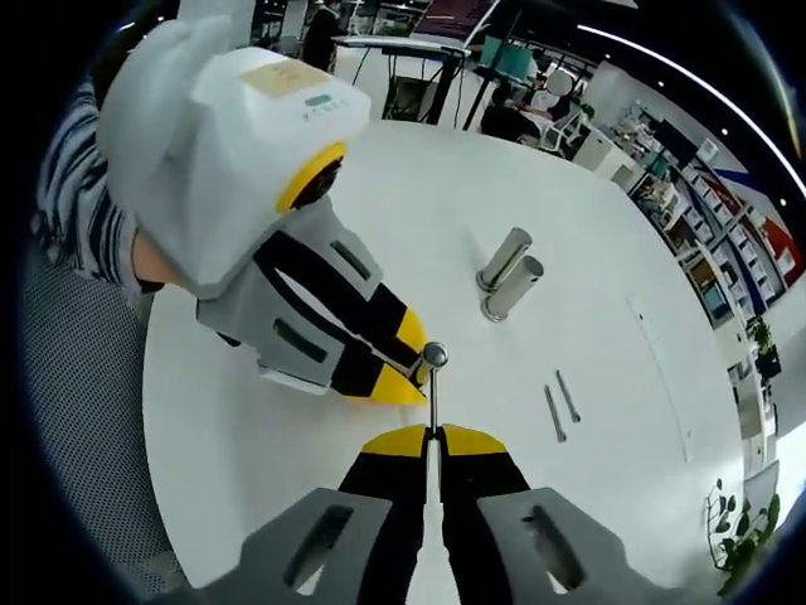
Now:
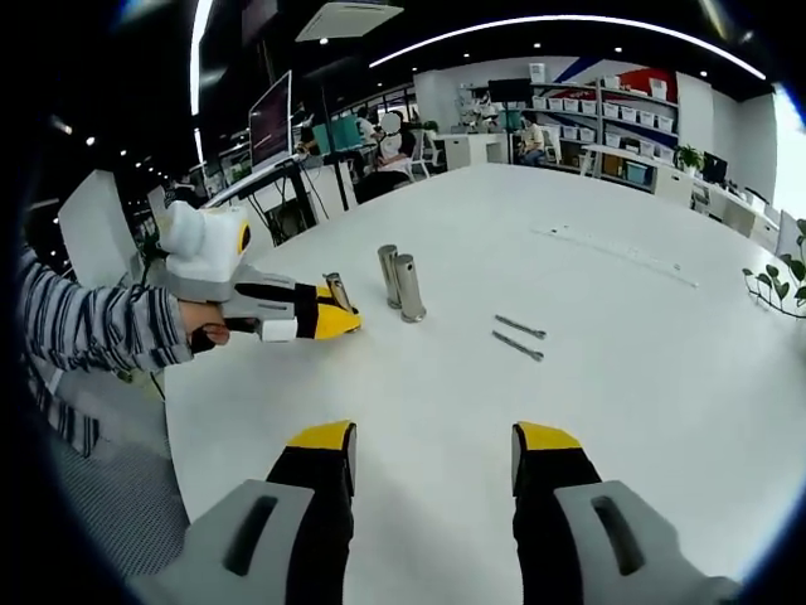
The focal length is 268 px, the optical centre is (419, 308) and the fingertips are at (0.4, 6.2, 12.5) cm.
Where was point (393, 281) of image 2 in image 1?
[506, 270]
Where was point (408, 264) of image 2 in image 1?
[536, 276]
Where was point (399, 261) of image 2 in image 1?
[528, 264]
